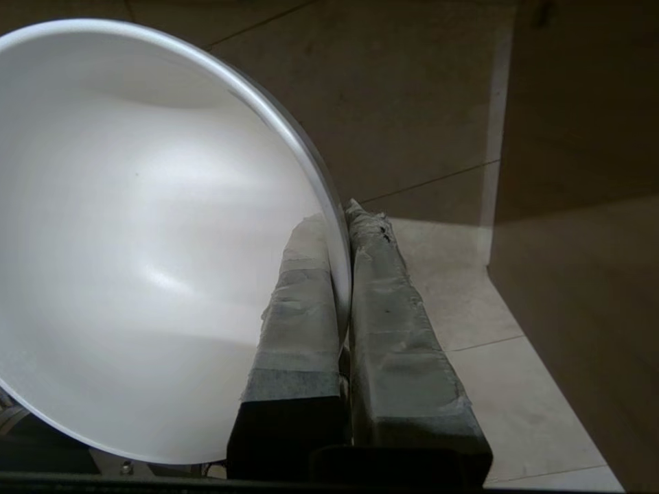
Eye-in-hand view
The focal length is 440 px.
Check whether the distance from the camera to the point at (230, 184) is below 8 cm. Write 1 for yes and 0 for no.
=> 0
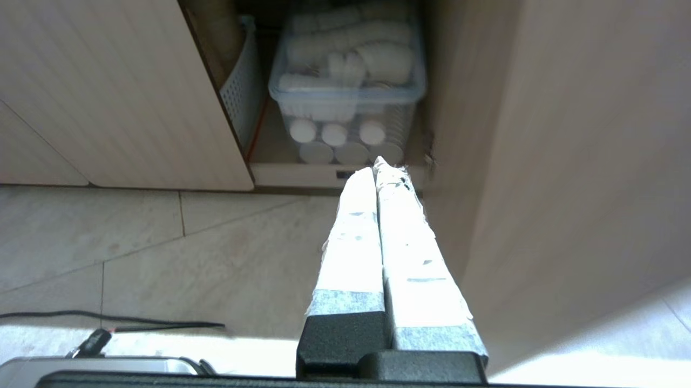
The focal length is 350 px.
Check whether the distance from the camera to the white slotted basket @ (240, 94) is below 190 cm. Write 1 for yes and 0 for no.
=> 1
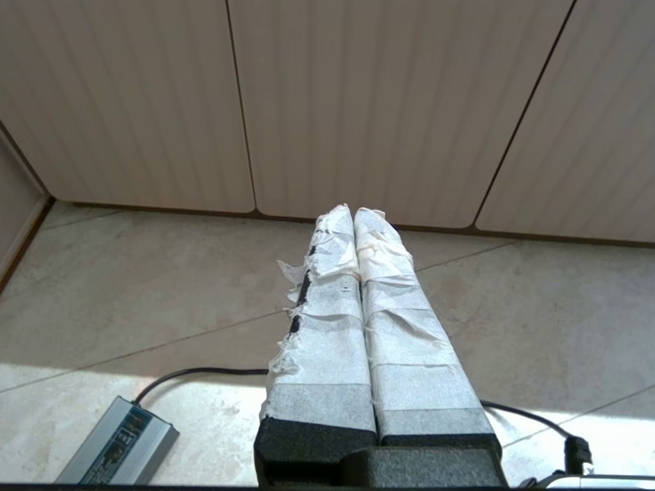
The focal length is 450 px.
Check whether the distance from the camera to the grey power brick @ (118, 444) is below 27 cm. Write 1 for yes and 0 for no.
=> 0
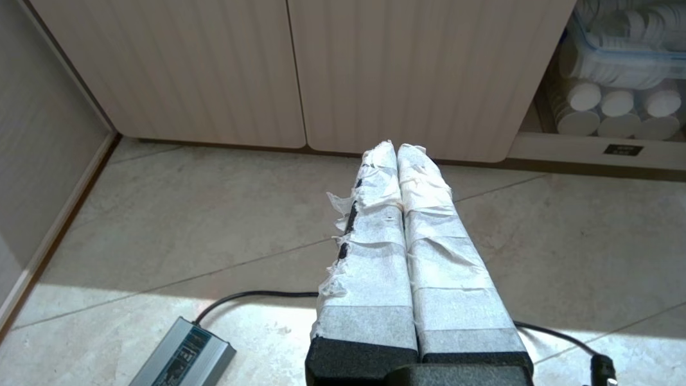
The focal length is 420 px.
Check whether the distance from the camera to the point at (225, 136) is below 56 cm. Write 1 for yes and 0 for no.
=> 0
